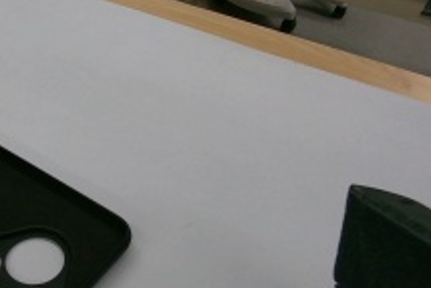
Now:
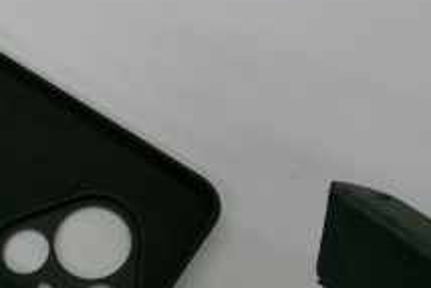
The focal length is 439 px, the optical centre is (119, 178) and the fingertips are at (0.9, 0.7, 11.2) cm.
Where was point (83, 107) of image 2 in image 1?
[36, 170]
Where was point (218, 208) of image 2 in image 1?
[129, 238]
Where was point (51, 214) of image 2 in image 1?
[5, 240]
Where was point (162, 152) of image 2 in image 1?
[91, 199]
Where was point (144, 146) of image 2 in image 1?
[79, 195]
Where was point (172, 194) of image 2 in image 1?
[96, 229]
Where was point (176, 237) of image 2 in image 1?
[97, 258]
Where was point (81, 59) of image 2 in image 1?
[39, 143]
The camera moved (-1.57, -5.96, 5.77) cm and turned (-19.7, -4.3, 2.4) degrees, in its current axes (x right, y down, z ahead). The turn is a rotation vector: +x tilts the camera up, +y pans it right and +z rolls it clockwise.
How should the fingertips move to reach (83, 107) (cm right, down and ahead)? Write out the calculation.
In image 1: (36, 170)
Lens distortion: small
With the camera's turn undone = (36, 170) rotated by (19.7, 4.3, -2.4) degrees = (62, 16)
Parallax in y = 16 - 107 = -91 px
Pixels from centre = 16 - 178 = -162 px
Depth = (focal length · move down - pixels from centre · move ahead) / parallax = (439 · (-5.96) - (-162) · 5.77) / (-91) = (-2616.44 - (-934.74)) / (-91) = -1681.7 / (-91) = 18.5 cm
Right of the camera = (x - centre x) · depth / focal length = (83 - 119) · 18.5 / 439 = -1.5 cm
Down from the camera = (y - centre y) · depth / focal length = (107 - 178) · 18.5 / 439 = -3.0 cm
Offset = (right, down, depth) - fingertips = (-1.5, -3.0, 18.5) - (0.9, 0.7, 11.2) = (-2.4, -3.7, 7.3) cm
Is that point where the fingertips would close? no
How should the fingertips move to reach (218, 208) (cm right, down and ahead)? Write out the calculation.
In image 1: (129, 238)
Lens distortion: small
With the camera's turn undone = (129, 238) rotated by (19.7, 4.3, -2.4) degrees = (162, 84)
Parallax in y = 84 - 208 = -124 px
Pixels from centre = 84 - 178 = -94 px
Depth = (focal length · move down - pixels from centre · move ahead) / parallax = (439 · (-5.96) - (-94) · 5.77) / (-124) = (-2616.44 - (-542.38)) / (-124) = -2074.06 / (-124) = 16.7 cm
Right of the camera = (x - centre x) · depth / focal length = (218 - 119) · 16.7 / 439 = 3.8 cm
Down from the camera = (y - centre y) · depth / focal length = (208 - 178) · 16.7 / 439 = 1.1 cm
Offset = (right, down, depth) - fingertips = (3.8, 1.1, 16.7) - (0.9, 0.7, 11.2) = (2.9, 0.4, 5.5) cm
Is that point where the fingertips would close? no
